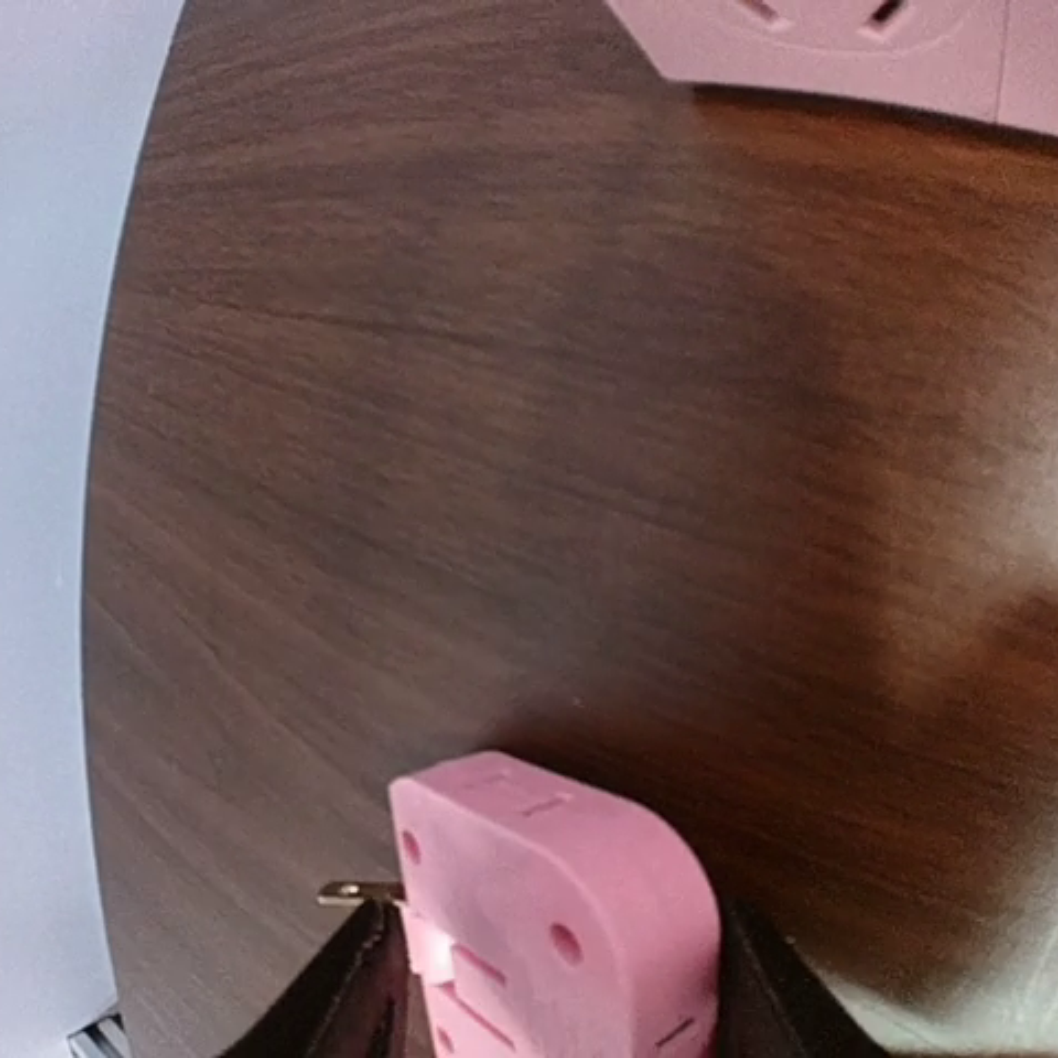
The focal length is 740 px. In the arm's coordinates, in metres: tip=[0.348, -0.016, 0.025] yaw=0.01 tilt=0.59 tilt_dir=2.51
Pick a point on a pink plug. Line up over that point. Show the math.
Pink plug: at (563, 931)
Where the gripper would land: (557, 935)
Offset right in the picture ≈ 0.007 m
Offset up in the picture ≈ 0.011 m
Picture right, in the arm's axes = (cos(yaw), sin(yaw)) = (cos(0.01), sin(0.01)) = (1.000, 0.010)
Picture up, in the arm's axes = (-sin(yaw), cos(yaw)) = (-0.010, 1.000)
Move = offset right × picture right + offset up × picture up = 0.007 × (1.000, 0.010) + 0.011 × (-0.010, 1.000) = (0.007, 0.011) m
Goal = tip + move = (0.348, -0.016) + (0.007, 0.011) = (0.355, -0.005) m
Distance to move = √(0.007² + 0.011²) = 0.013 m
Already lined up (within 0.02 m)? 0.013 < 0.02, so yes
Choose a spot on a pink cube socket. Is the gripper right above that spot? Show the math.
Pink cube socket: at (1056, 67)
Where the gripper would land: (557, 935)
Offset right in the picture ≈ 0.059 m
Offset up in the picture ≈ 0.104 m
Picture right, in the arm's axes = (cos(yaw), sin(yaw)) = (cos(0.01), sin(0.01)) = (1.000, 0.010)
Picture up, in the arm's axes = (-sin(yaw), cos(yaw)) = (-0.010, 1.000)
Move = offset right × picture right + offset up × picture up = 0.059 × (1.000, 0.010) + 0.104 × (-0.010, 1.000) = (0.058, 0.105) m
Goal = tip + move = (0.348, -0.016) + (0.058, 0.105) = (0.406, 0.089) m
Distance to move = √(0.058² + 0.105²) = 0.120 m
Lined up (within 0.02 m)? 0.120 ≥ 0.02, so no
